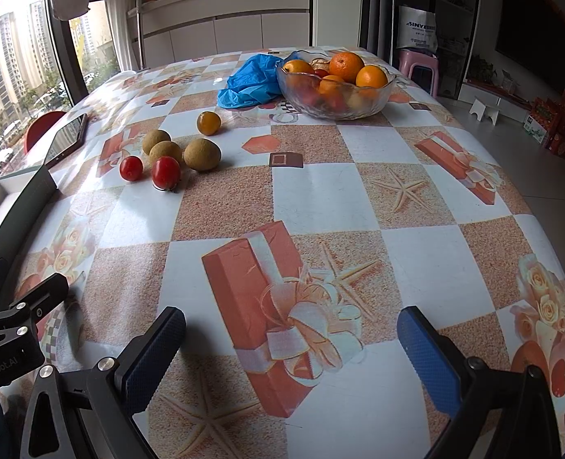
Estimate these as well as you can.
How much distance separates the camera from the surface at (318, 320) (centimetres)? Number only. 11.2
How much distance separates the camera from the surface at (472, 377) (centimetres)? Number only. 4.9
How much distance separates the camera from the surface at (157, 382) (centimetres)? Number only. 7.4
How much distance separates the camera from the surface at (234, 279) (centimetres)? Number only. 12.7
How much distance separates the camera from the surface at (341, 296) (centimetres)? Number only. 11.9
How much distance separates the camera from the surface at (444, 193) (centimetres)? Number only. 16.3
